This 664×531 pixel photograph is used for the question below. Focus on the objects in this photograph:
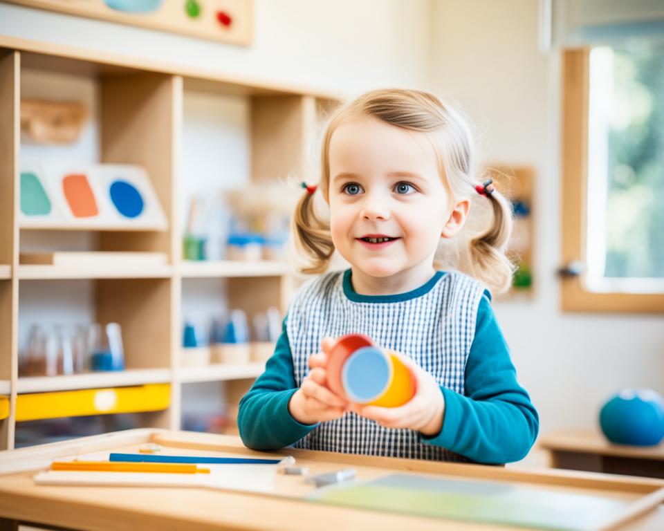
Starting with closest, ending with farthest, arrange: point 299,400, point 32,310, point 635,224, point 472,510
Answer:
point 472,510 < point 299,400 < point 32,310 < point 635,224

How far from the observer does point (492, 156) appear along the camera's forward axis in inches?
151

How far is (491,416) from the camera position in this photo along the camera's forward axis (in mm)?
1095

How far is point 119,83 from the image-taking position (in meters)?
2.70

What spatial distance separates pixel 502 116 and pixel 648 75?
589mm

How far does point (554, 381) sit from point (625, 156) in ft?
3.09

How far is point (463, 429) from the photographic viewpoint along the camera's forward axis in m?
1.05

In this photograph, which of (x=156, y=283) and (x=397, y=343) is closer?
(x=397, y=343)

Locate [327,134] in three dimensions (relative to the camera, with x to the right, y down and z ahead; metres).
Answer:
(-0.01, -0.19, 1.30)

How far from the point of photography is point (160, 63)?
8.30ft

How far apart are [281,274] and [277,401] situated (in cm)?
176

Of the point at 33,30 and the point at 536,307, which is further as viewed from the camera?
the point at 536,307

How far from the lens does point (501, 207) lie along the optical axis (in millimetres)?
1386

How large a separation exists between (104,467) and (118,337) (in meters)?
1.52

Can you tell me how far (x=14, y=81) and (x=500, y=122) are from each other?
220 centimetres

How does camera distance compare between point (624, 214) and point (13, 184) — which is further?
point (624, 214)

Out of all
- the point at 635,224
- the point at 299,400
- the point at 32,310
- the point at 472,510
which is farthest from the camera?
the point at 635,224

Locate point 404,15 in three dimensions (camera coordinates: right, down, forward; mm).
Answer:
(305, -1054, 3863)

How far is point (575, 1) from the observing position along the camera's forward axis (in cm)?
350

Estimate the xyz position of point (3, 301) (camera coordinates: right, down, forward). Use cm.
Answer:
(-78, 8, 217)

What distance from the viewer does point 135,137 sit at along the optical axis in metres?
2.68

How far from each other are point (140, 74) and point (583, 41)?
1783mm

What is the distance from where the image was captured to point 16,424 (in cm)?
249
